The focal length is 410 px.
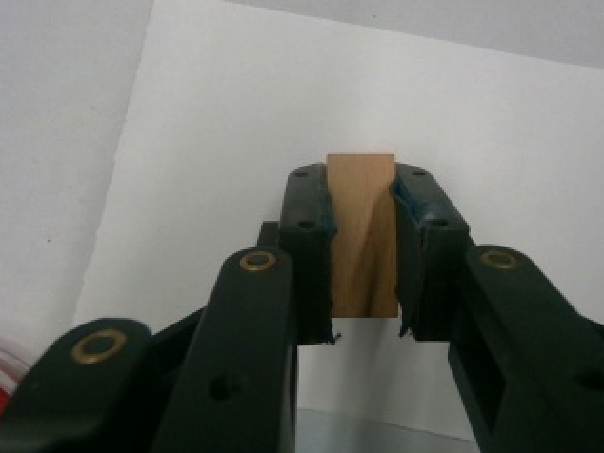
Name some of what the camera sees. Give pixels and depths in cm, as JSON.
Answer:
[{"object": "wooden stamp block", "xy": [362, 231], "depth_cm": 9.6}]

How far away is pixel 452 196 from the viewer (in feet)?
0.355

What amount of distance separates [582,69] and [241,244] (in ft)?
0.348

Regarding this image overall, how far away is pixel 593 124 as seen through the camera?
0.107m

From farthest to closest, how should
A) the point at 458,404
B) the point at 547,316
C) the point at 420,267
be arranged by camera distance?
the point at 458,404 > the point at 420,267 > the point at 547,316

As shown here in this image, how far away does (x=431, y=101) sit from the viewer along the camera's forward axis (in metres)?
0.111

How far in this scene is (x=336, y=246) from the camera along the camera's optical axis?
0.097 metres

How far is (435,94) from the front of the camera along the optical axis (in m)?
0.111

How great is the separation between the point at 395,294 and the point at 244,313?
0.044 m

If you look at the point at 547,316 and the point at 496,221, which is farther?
the point at 496,221

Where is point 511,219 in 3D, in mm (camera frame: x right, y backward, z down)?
(56, -106, -2)

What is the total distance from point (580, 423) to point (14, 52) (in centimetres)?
15.6

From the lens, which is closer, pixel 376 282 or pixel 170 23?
pixel 376 282

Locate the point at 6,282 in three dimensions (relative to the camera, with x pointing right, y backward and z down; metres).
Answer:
(-0.080, -0.117, 0.015)

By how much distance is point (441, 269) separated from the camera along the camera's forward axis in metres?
0.079

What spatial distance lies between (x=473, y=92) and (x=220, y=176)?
2.89 inches

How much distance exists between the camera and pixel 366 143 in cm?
11.2

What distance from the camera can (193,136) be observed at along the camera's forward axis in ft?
0.381
